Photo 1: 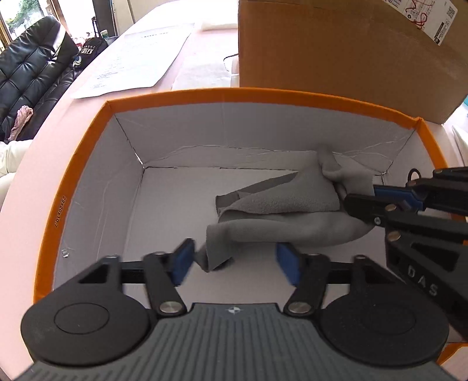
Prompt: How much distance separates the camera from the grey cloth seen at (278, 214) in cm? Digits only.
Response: 16.2

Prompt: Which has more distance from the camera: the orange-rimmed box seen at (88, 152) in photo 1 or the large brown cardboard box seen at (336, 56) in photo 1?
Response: large brown cardboard box

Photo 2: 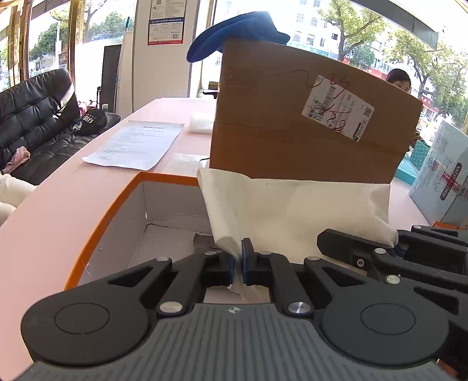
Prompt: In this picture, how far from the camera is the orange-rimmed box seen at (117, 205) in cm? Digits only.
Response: 23.5

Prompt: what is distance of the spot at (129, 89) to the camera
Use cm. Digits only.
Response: 163.0

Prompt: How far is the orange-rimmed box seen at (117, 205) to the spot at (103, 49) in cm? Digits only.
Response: 238.9

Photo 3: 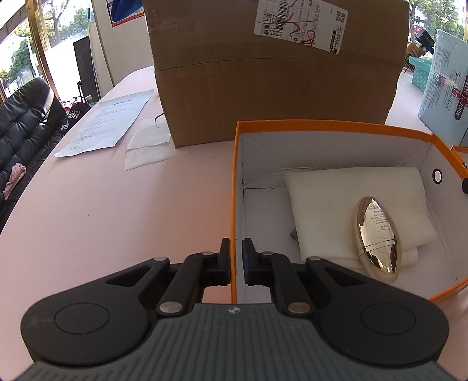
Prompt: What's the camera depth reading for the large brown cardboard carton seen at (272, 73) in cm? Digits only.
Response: 28.1

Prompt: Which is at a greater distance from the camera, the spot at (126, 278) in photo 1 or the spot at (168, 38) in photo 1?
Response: spot at (168, 38) in photo 1

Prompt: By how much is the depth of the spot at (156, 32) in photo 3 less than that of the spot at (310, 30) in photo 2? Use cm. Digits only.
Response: 255.2

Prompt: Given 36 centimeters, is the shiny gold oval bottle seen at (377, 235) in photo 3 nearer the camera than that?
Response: Yes

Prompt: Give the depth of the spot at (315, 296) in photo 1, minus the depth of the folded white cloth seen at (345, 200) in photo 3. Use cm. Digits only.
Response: -14.2

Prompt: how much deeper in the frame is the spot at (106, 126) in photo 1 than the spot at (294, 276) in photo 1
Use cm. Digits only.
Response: 6.4

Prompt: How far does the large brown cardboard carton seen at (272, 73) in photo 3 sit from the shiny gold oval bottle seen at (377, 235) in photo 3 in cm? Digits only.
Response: 25.0

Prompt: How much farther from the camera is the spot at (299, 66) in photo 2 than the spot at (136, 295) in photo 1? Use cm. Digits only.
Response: 12.6

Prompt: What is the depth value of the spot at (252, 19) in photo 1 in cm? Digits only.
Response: 17.7

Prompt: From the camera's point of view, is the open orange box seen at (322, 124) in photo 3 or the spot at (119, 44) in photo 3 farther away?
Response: spot at (119, 44) in photo 3

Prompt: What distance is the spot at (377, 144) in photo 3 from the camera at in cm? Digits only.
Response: 21.1

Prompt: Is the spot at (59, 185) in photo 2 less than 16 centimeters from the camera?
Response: No

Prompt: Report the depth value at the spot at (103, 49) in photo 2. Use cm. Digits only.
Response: 163.2

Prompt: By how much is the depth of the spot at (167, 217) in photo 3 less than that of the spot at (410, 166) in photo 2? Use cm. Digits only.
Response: 40.8

